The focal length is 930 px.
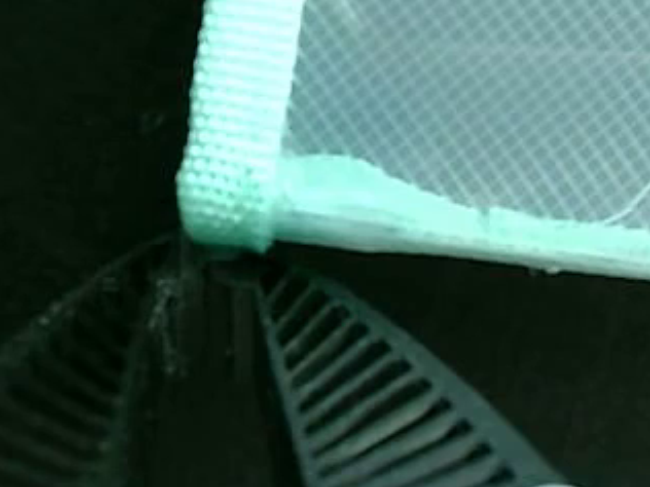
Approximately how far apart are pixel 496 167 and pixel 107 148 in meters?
0.062

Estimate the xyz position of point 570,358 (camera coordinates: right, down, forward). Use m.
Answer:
(0.042, 0.019, 0.161)

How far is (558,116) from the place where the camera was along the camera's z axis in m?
0.145

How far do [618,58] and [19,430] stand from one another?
0.334ft

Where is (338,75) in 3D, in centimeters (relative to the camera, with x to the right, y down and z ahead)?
(0.2, -2.6, 14.3)

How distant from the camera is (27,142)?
0.152 meters

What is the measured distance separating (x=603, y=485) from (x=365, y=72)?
8.1 centimetres

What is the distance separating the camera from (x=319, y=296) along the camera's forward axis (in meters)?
0.119

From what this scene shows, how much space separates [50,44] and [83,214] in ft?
0.093

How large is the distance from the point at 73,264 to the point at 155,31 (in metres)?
0.040

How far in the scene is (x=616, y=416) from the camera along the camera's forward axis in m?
0.162

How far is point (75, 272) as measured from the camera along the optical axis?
0.502 ft

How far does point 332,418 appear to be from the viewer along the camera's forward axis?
0.328ft

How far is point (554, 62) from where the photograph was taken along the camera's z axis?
14.4 cm

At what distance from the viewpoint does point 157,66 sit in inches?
5.76

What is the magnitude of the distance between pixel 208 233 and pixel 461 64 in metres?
0.049

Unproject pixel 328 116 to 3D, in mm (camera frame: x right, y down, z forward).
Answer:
(0, -20, 143)

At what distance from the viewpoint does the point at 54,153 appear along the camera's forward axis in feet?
0.497
